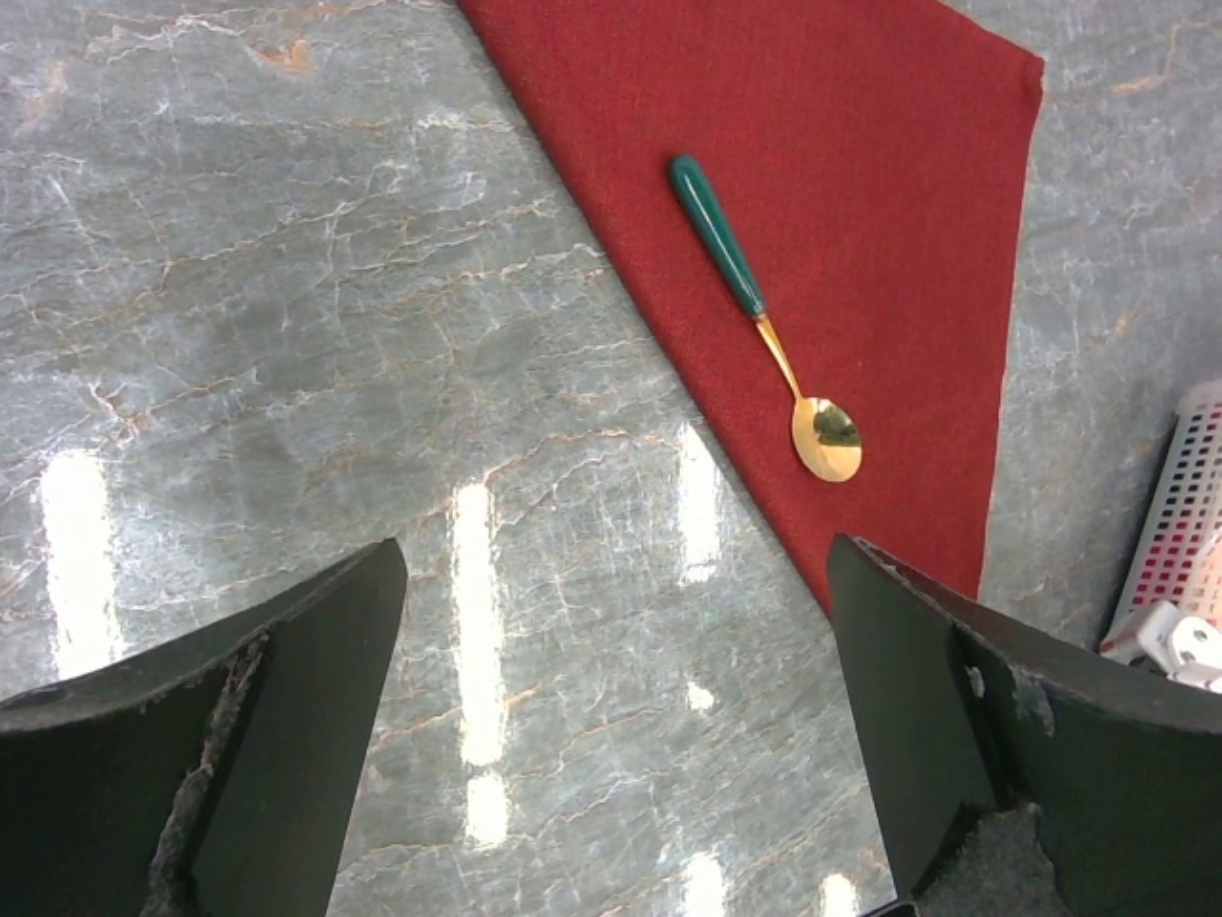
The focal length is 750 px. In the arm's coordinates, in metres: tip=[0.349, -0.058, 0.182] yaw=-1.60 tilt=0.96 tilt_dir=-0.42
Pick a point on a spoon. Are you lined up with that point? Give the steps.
Spoon: pixel (825, 434)
Going straight down, the gripper lands at: (410, 502)
Error right in the image ~ 0.214 m
Error up in the image ~ 0.029 m
Image right, in the arm's axes = (cos(yaw), sin(yaw)) = (cos(-1.60), sin(-1.60)) = (-0.029, -1.000)
Image up, in the arm's axes = (-sin(yaw), cos(yaw)) = (1.000, -0.029)
Move = error right * image right + error up * image up = 0.214 * (-0.029, -1.000) + 0.029 * (1.000, -0.029) = (0.023, -0.215) m
New position = tip + move = (0.349, -0.058) + (0.023, -0.215) = (0.372, -0.273) m
Length of the move = sqrt(0.023**2 + (-0.215)**2) = 0.216 m
Lined up (within 0.02 m)? 0.216 >= 0.02, so no
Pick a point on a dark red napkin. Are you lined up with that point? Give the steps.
Dark red napkin: pixel (854, 128)
Going straight down, the gripper lands at: (410, 502)
Error right in the image ~ 0.239 m
Error up in the image ~ 0.197 m
Image right, in the arm's axes = (cos(yaw), sin(yaw)) = (cos(-1.60), sin(-1.60)) = (-0.029, -1.000)
Image up, in the arm's axes = (-sin(yaw), cos(yaw)) = (1.000, -0.029)
Move = error right * image right + error up * image up = 0.239 * (-0.029, -1.000) + 0.197 * (1.000, -0.029) = (0.190, -0.245) m
New position = tip + move = (0.349, -0.058) + (0.190, -0.245) = (0.539, -0.303) m
Length of the move = sqrt(0.190**2 + (-0.245)**2) = 0.310 m
Lined up (within 0.02 m)? 0.310 >= 0.02, so no
